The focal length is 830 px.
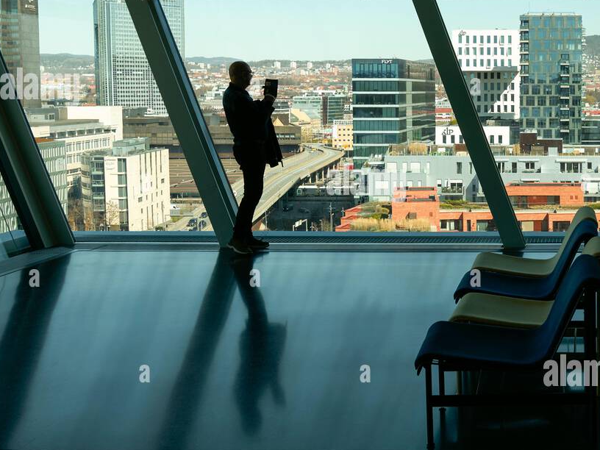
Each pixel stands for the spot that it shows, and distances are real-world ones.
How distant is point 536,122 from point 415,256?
176 centimetres

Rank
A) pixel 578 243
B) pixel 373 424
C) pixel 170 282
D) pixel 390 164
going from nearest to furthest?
pixel 373 424 → pixel 578 243 → pixel 170 282 → pixel 390 164

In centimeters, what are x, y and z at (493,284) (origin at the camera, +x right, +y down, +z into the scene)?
(115, 36, 484)

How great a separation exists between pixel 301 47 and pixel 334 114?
2.34 ft

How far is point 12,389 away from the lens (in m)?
4.36

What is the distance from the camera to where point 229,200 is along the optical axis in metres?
8.35

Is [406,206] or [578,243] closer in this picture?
[578,243]

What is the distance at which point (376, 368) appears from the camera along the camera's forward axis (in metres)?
4.45

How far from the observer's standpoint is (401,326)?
5236mm

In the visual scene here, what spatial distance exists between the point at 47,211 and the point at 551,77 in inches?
201

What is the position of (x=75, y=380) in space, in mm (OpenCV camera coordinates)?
(-1172, 815, 4455)

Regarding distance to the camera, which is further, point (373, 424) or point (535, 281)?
point (535, 281)

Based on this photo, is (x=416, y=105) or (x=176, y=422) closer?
(x=176, y=422)

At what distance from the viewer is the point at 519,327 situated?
3.92 metres

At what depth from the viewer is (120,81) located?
323 inches

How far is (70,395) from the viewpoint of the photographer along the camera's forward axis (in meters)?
4.23

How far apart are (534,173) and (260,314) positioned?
3.43 meters

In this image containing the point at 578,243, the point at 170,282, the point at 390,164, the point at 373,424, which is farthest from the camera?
the point at 390,164

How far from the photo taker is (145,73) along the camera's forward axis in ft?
26.6

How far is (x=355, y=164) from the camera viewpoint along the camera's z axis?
26.8 feet

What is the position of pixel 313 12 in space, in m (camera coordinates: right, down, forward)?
(0.13, -2.02, 7.85)

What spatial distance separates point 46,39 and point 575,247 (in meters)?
5.73

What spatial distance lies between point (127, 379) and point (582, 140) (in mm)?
5091
